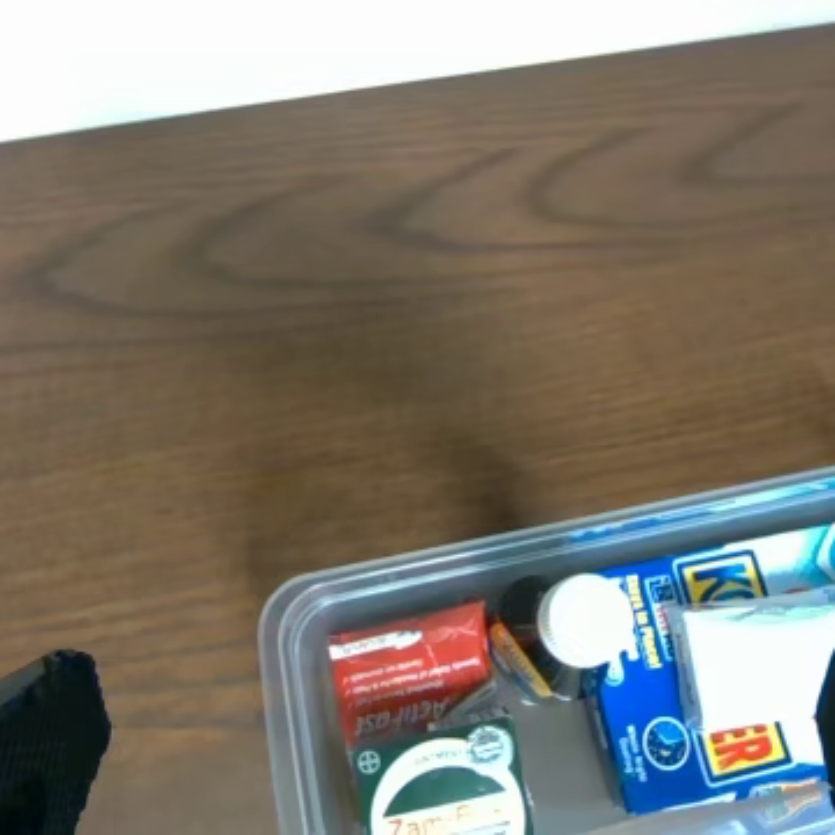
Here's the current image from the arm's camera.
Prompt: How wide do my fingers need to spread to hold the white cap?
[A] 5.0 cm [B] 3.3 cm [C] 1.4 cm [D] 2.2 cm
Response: [B] 3.3 cm

